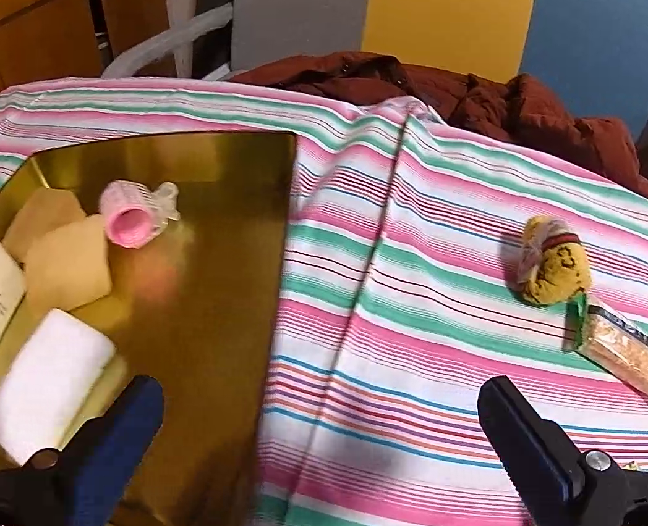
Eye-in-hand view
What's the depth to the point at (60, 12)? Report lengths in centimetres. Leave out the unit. 73.9
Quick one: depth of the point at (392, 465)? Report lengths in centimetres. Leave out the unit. 17.8
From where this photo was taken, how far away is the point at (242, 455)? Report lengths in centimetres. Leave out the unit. 17.8
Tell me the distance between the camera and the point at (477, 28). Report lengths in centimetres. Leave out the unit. 68.7
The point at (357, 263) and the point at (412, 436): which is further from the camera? point at (357, 263)
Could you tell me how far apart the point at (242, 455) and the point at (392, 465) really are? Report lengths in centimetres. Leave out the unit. 7.9
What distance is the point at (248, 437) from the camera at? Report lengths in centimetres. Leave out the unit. 18.5
